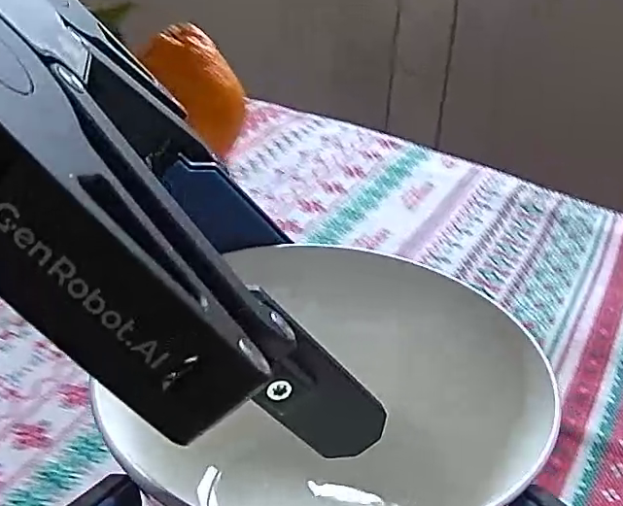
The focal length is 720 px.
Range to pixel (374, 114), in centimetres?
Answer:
111.2 centimetres, roughly.
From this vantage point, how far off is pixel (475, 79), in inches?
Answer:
39.9 inches, roughly.
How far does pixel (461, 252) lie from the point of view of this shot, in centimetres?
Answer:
Looks like 40.3 centimetres.
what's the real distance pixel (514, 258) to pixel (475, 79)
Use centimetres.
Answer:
Roughly 67.2 centimetres in a straight line.
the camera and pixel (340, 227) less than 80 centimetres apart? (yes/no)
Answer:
Yes.
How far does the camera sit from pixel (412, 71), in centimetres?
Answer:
Estimated at 105.3 centimetres.
